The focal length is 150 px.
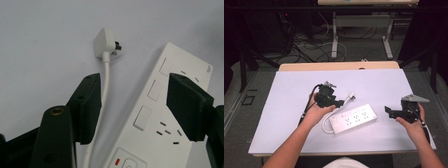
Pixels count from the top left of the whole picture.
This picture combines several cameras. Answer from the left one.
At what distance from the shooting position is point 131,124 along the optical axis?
0.182 m

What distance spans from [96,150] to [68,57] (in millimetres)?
139

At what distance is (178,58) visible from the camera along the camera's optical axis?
233mm

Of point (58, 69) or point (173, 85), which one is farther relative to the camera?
point (58, 69)

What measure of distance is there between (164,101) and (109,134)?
0.085 meters

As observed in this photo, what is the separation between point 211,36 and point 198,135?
11.80 inches

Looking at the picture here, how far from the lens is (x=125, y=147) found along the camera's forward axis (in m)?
0.170

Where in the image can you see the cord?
[105,80]

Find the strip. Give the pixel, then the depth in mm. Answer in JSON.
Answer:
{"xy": [151, 115], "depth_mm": 190}

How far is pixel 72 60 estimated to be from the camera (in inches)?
9.23

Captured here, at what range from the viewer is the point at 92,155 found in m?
0.185

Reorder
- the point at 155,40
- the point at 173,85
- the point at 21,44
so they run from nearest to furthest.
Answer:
the point at 173,85 → the point at 21,44 → the point at 155,40

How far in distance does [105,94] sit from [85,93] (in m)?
0.114

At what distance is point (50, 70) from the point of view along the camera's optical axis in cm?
22.3

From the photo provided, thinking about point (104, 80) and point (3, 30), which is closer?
point (104, 80)

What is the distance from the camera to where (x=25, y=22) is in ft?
0.820

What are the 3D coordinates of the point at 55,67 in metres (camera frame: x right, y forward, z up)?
(-0.081, 0.226, 0.024)

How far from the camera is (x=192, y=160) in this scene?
7.69 inches

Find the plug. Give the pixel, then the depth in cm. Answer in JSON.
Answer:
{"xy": [105, 43], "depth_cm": 21.7}

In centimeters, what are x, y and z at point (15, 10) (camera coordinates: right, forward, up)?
(-15.5, 25.6, 11.7)
